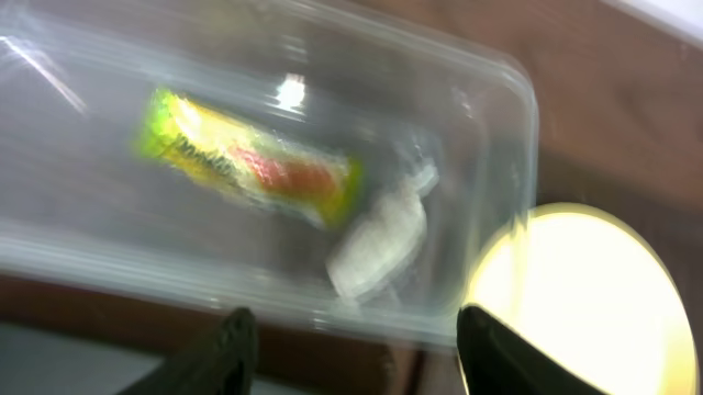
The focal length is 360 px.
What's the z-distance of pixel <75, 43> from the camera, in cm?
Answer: 23.3
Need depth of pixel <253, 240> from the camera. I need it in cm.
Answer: 23.1
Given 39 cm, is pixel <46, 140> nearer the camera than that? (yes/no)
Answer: yes
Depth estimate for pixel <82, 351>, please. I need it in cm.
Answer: 20.0
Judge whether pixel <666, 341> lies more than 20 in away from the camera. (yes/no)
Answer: no
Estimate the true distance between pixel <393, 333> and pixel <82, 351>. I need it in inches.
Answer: 7.3
